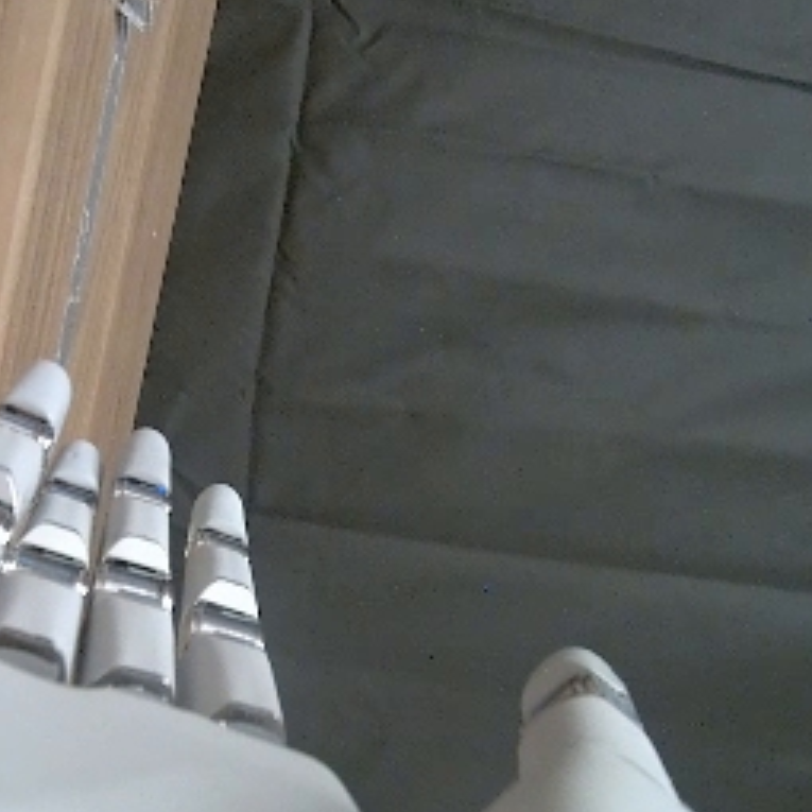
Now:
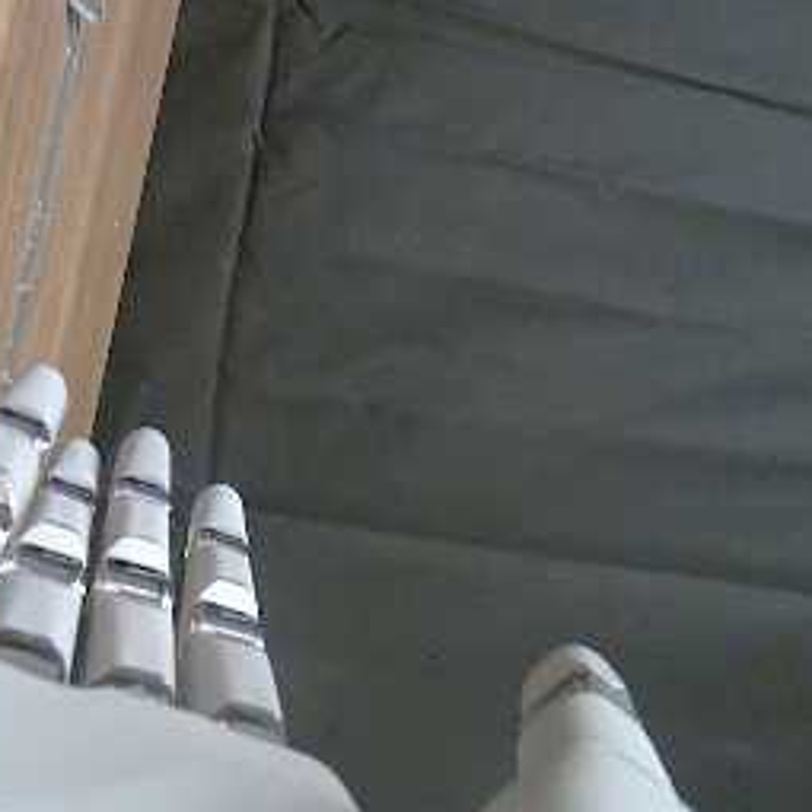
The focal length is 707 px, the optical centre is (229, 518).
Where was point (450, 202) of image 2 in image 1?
[492, 203]
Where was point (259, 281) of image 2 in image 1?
[297, 288]
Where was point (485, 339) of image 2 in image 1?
[530, 342]
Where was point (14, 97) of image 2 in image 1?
[67, 104]
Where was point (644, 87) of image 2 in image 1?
[693, 80]
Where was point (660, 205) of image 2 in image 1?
[711, 200]
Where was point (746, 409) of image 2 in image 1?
[805, 409]
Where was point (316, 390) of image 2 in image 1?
[356, 397]
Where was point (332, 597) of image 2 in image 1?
[374, 608]
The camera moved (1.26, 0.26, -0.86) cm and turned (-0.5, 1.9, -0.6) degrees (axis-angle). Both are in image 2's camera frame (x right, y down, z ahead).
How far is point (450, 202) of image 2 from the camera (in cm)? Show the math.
Match in image 1: (492, 203)
Lens distortion: small, but non-square pixels can throw off triangulation
Depth by eye ≈ 56.9 cm
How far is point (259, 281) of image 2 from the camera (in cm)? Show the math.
Match in image 1: (297, 288)
Lens distortion: small, but non-square pixels can throw off triangulation
Depth by eye ≈ 56.5 cm
